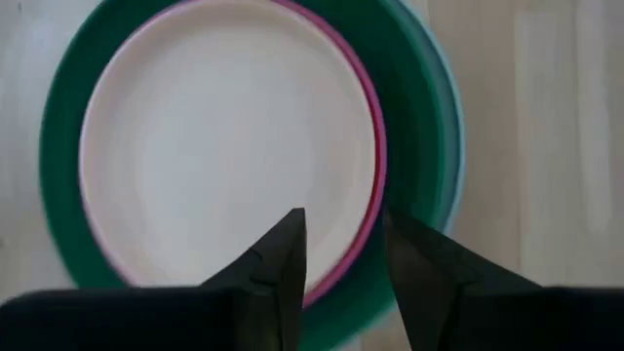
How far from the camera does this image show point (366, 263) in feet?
0.55

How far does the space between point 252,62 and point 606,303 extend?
187 mm

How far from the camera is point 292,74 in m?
0.19

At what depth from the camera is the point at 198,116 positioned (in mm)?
200

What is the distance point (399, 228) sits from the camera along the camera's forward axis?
88 mm

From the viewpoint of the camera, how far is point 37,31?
26.1 cm

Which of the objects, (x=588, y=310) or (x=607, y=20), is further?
(x=607, y=20)

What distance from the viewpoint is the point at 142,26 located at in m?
0.19

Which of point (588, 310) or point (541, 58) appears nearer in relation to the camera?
point (588, 310)

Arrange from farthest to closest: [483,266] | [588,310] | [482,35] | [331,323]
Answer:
[482,35] → [331,323] → [483,266] → [588,310]

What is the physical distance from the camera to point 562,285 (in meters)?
0.18

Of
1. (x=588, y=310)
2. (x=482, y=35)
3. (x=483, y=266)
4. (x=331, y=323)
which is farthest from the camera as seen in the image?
(x=482, y=35)

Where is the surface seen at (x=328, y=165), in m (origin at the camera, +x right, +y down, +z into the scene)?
(0.009, -0.007, 0.184)

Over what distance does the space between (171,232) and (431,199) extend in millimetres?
160

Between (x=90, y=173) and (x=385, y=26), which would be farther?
(x=90, y=173)

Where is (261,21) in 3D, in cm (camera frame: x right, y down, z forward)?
(-2.8, -8.8, 17.8)

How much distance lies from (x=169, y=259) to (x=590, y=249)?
9.79 inches

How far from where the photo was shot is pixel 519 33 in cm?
18.7

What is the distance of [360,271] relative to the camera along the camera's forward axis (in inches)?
6.56

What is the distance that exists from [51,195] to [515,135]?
0.974 ft

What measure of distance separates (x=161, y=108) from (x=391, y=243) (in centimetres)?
17.2

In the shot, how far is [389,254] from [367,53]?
11.8cm

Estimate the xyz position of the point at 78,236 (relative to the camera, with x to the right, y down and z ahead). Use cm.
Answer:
(-15.8, 4.0, 21.1)
